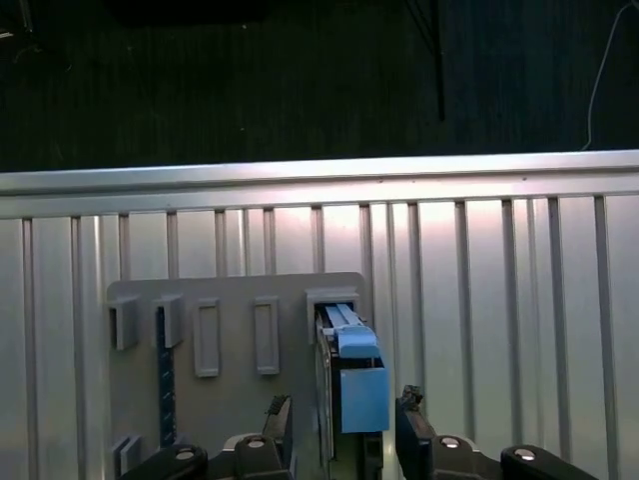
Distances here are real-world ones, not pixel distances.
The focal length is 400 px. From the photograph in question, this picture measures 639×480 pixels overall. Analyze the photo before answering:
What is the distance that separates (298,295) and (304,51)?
1036 millimetres

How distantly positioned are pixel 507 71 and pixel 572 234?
3.441 ft

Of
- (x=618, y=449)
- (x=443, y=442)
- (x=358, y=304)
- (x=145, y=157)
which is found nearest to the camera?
(x=443, y=442)

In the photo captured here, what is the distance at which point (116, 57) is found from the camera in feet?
3.748

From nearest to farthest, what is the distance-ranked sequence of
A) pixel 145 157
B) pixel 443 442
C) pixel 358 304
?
pixel 443 442
pixel 358 304
pixel 145 157

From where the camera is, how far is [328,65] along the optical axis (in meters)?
1.154

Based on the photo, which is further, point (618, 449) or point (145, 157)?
point (145, 157)

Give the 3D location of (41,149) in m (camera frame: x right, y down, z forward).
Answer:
(-0.813, -0.277, 1.141)

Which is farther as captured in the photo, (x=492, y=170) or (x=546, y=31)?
(x=546, y=31)

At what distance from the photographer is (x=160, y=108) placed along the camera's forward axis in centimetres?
114.2

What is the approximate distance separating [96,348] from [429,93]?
1.118 meters

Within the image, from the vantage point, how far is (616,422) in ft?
1.066

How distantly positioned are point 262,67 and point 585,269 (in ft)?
3.469

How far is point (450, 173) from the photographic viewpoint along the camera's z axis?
328mm

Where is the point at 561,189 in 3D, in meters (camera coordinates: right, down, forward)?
(0.203, -0.046, 0.329)

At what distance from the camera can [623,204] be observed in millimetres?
330

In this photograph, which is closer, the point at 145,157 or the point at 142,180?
the point at 142,180

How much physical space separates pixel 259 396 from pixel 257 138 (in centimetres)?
94.8

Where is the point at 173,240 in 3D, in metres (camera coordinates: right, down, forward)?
(-0.120, -0.003, 0.323)

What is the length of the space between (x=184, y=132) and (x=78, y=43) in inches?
16.06

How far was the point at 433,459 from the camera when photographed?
9.9cm

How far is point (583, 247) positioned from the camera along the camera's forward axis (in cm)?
32.8

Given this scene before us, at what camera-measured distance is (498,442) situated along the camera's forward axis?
32.3 cm
